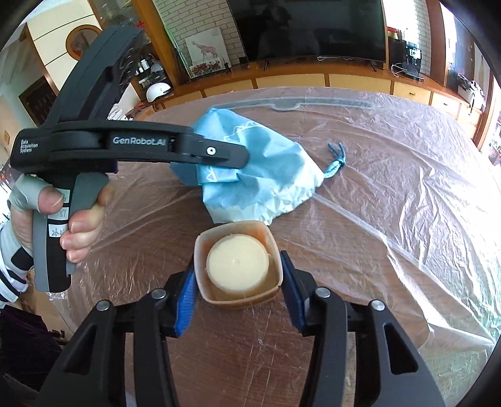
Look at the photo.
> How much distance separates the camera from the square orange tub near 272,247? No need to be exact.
103 millimetres
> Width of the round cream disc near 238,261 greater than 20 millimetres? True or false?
true
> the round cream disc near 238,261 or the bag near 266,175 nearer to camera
the round cream disc
